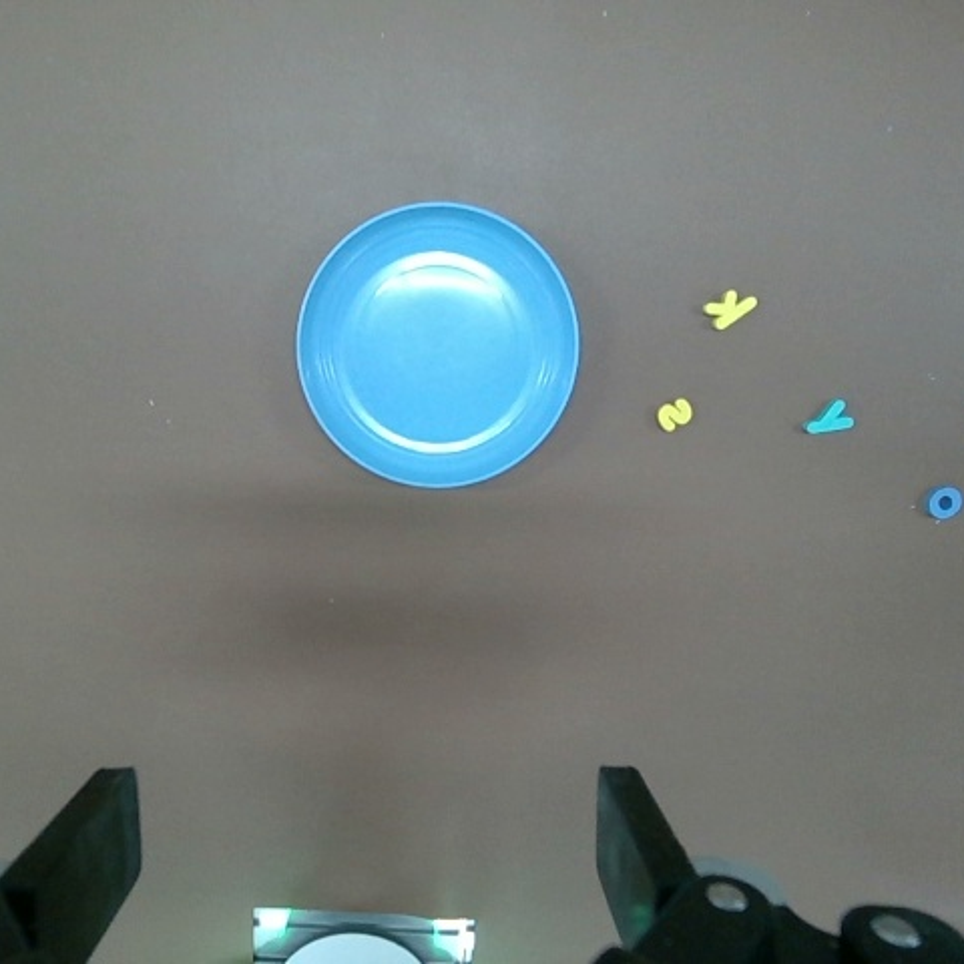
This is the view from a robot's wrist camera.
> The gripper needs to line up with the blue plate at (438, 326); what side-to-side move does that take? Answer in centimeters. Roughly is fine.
Right by 2 centimetres
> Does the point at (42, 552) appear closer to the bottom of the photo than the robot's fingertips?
No
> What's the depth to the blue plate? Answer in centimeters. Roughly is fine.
Approximately 56 centimetres
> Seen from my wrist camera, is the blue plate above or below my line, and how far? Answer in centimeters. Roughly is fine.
Up by 14 centimetres
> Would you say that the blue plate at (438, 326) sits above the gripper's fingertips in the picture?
Yes
